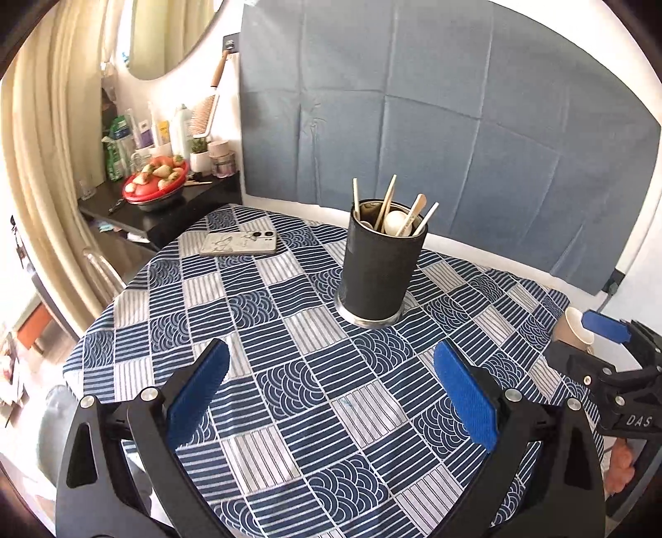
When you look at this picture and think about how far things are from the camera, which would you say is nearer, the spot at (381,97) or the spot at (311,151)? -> spot at (381,97)
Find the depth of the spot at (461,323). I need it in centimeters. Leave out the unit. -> 39.6
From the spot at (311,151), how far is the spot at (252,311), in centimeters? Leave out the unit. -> 40.5
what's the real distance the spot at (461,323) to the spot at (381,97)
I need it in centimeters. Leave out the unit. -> 47.3
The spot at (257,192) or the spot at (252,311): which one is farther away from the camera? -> spot at (257,192)
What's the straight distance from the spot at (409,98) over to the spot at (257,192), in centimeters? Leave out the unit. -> 48.7
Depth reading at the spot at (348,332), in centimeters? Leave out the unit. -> 37.4
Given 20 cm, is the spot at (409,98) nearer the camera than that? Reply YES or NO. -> NO
